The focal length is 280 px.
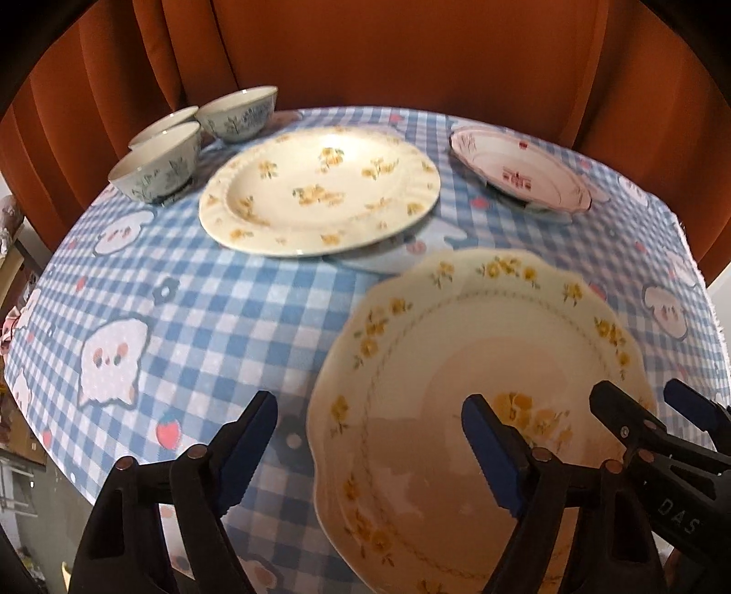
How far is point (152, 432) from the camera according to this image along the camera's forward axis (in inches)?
5.15

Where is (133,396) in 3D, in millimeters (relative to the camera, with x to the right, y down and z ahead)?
(-165, 54, 140)

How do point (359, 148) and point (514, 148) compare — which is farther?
point (514, 148)

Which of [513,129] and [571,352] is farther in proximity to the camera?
[513,129]

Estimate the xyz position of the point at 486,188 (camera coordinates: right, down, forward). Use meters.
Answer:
(0.124, -0.139, 0.255)

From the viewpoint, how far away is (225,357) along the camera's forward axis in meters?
0.159

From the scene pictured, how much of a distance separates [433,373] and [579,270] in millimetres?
179

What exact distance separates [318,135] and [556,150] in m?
0.380

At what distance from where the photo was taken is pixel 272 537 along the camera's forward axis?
10.8 centimetres

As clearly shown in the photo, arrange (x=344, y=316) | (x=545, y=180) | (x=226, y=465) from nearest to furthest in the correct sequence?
(x=226, y=465) < (x=344, y=316) < (x=545, y=180)

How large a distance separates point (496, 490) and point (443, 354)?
0.086 m

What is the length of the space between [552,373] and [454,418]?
0.236 feet

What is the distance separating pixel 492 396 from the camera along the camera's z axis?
0.142 metres

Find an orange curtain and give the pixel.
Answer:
[365, 55]

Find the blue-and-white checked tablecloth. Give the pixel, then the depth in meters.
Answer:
(206, 297), 0.181 meters

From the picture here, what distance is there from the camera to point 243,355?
160mm

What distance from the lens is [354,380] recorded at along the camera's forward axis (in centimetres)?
12.6

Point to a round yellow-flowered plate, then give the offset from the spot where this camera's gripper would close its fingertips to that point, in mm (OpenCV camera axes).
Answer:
[319, 191], offset (-44, -150, 101)

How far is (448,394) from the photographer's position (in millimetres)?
142

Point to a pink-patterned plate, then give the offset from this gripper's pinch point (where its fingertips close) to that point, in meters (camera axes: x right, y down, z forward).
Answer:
[521,169], offset (0.188, -0.220, 0.143)

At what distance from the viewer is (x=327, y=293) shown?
18.4 cm
